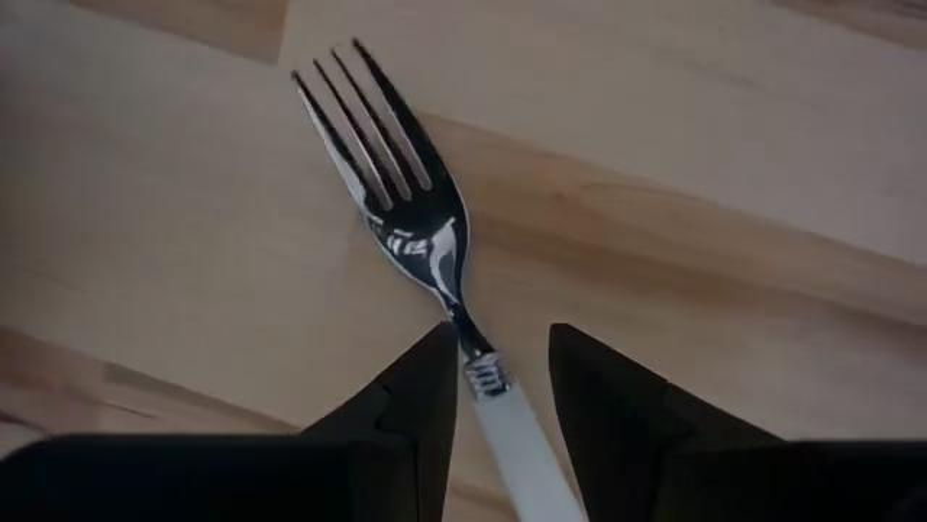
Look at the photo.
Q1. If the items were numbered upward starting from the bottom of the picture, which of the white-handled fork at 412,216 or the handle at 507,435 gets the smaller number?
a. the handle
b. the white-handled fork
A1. a

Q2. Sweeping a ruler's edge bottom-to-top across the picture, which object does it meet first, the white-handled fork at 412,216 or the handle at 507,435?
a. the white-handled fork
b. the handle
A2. b

